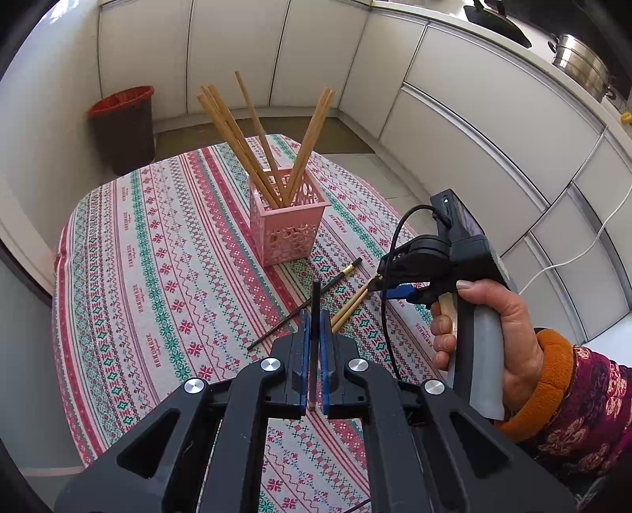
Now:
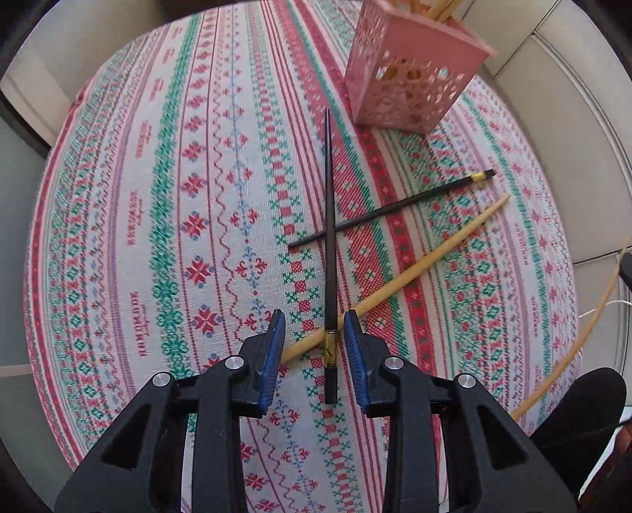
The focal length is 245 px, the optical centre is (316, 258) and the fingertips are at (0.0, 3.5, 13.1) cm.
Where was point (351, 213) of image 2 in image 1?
[274, 323]
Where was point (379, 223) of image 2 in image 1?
[290, 323]
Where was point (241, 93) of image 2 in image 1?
[186, 243]
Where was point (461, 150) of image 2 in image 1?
[335, 254]
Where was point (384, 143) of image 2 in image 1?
[282, 273]
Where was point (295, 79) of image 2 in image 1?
[220, 240]
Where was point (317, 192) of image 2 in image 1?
[253, 316]
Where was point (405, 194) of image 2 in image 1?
[301, 301]
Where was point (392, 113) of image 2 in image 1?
[282, 254]
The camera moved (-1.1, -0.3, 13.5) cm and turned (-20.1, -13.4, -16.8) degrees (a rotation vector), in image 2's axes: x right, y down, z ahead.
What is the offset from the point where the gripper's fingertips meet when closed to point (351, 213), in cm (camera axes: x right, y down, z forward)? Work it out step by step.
Same point in image 1: (274, 323)
Lens distortion: too large to triangulate
Estimated depth ~ 15.1 cm
Right of the camera = (x - centre x) * depth / focal length = (351 - 316) * 15.1 / 245 = 2.2 cm
Down from the camera = (y - centre y) * depth / focal length = (213 - 258) * 15.1 / 245 = -2.8 cm
From the fingertips = (right, down, depth) - fingertips = (2.2, -2.8, 15.1) - (0.0, 3.5, 13.1) = (2.2, -6.3, 2.0) cm
Would closing now pinch that exact spot? no
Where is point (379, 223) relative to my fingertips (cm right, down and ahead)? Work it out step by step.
Same point in image 1: (290, 323)
Lens distortion: too large to triangulate
Estimated depth ~ 15.2 cm
Right of the camera = (x - centre x) * depth / focal length = (379 - 316) * 15.2 / 245 = 3.9 cm
Down from the camera = (y - centre y) * depth / focal length = (223 - 258) * 15.2 / 245 = -2.2 cm
From the fingertips = (right, down, depth) - fingertips = (3.9, -2.2, 15.2) - (0.0, 3.5, 13.1) = (3.9, -5.7, 2.1) cm
Would closing now pinch that exact spot? no
